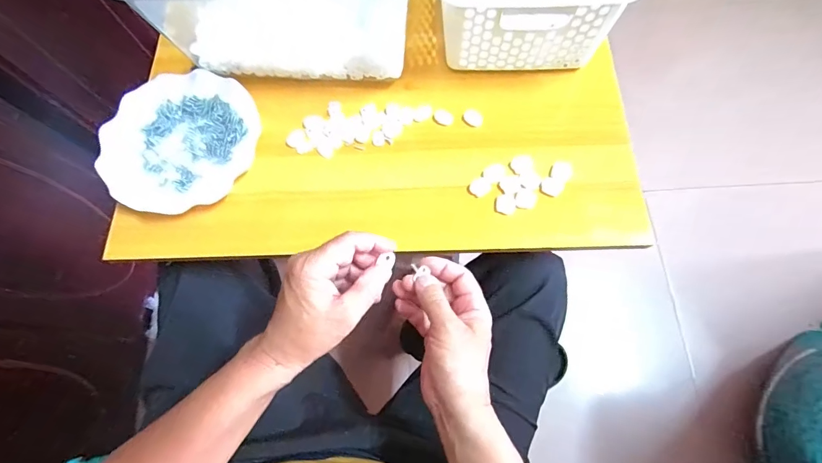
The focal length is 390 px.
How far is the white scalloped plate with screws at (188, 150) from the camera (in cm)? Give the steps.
Endpoints: (98, 133), (260, 133)
Real span ≈ 19.2 cm
Apparent span = 260 - 98 = 162 px
Depth = focal length · real span / apparent span = 390 · 19.2 / 162 = 46.2 cm
